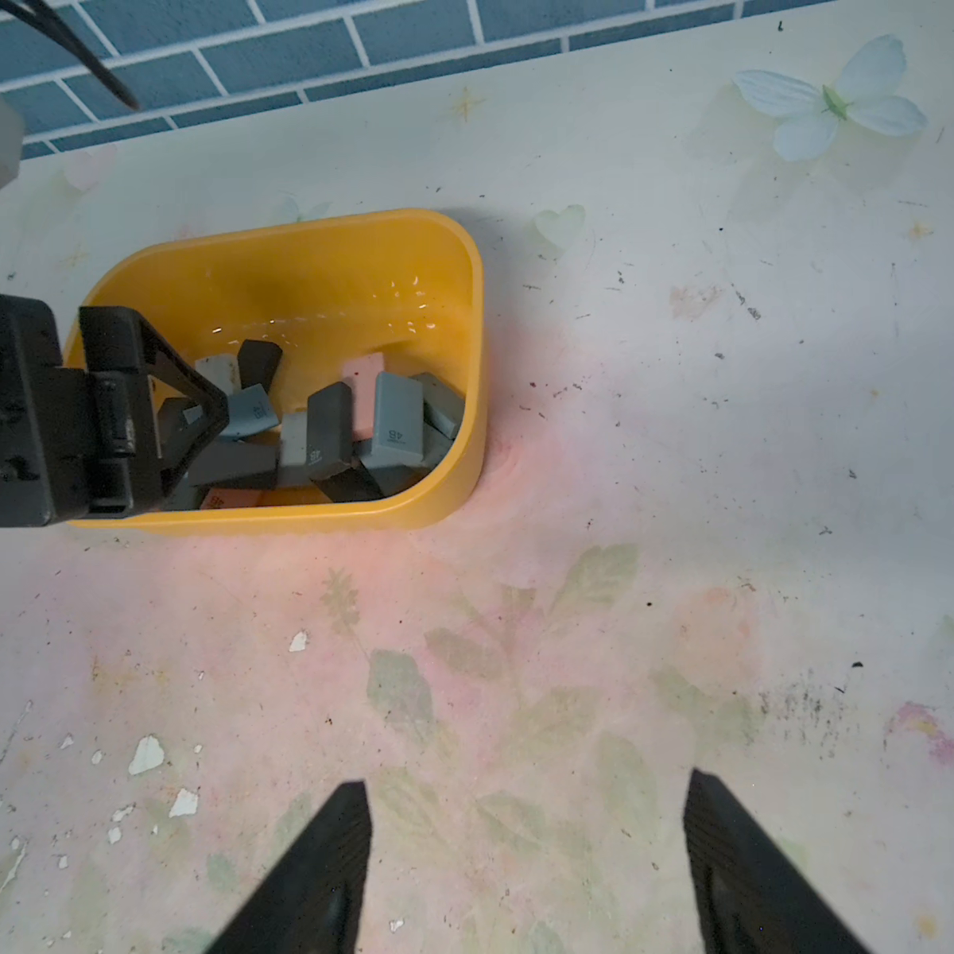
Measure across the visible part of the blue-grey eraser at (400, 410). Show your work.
Physical span ≈ 4.7 cm
Edge pixels: (394, 466), (404, 377)
Span in pixels = √((404 - 394)² + (466 - 377)²) = 90 px
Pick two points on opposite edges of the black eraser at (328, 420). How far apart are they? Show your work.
Physical span ≈ 4.8 cm
Edge pixels: (327, 386), (330, 476)
Span in pixels = √((330 - 327)² + (476 - 386)²) = 90 px
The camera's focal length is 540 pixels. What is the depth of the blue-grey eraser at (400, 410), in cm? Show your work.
Distance = focal length × physical span / span in pixels = 540 × 4.7 / 90 = 28.2 cm
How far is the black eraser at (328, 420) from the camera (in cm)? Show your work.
Distance = focal length × physical span / span in pixels = 540 × 4.8 / 90 = 28.8 cm
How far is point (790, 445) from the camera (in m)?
0.286
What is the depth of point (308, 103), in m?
0.447
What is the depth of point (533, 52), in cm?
41.7
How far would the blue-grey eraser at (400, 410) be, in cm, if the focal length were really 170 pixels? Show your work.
Distance = focal length × physical span / span in pixels = 170 × 4.7 / 90 = 8.9 cm
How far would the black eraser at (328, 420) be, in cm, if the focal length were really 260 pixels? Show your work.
Distance = focal length × physical span / span in pixels = 260 × 4.8 / 90 = 13.9 cm
